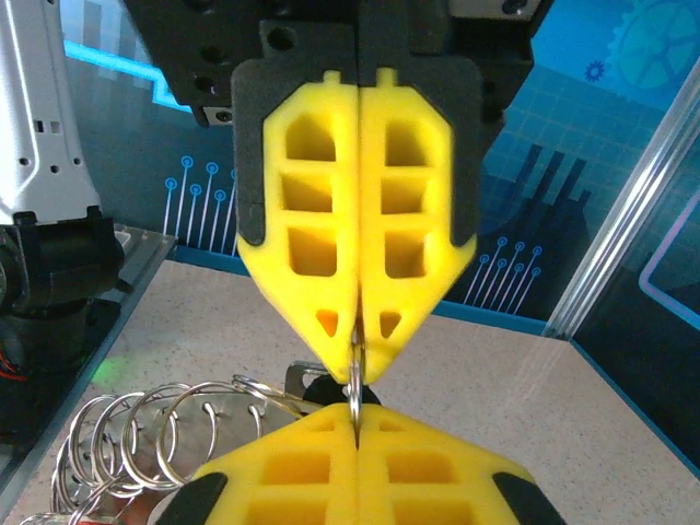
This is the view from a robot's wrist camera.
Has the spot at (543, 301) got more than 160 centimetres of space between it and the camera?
No.
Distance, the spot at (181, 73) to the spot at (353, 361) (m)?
0.085 metres.
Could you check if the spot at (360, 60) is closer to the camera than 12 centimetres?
Yes.
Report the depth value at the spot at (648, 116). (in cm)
68.1 centimetres.
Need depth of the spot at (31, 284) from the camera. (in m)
0.306 metres.
